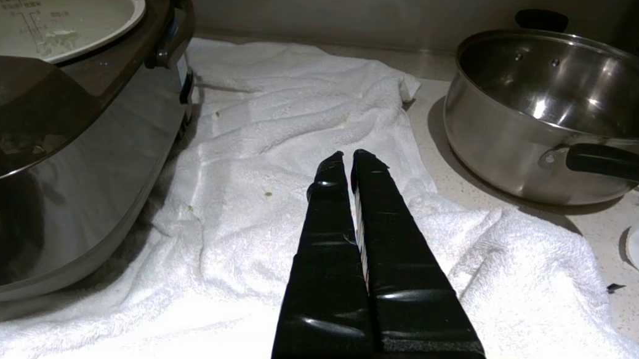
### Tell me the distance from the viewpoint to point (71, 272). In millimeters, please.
approx. 291 millimeters

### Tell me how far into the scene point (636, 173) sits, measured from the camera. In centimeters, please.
approx. 31.8 centimeters

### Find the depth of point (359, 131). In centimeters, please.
approx. 50.5 centimeters

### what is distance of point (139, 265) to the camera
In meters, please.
approx. 0.360 meters

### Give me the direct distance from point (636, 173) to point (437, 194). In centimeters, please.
approx. 16.8 centimeters

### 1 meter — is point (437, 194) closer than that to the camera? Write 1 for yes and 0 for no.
1

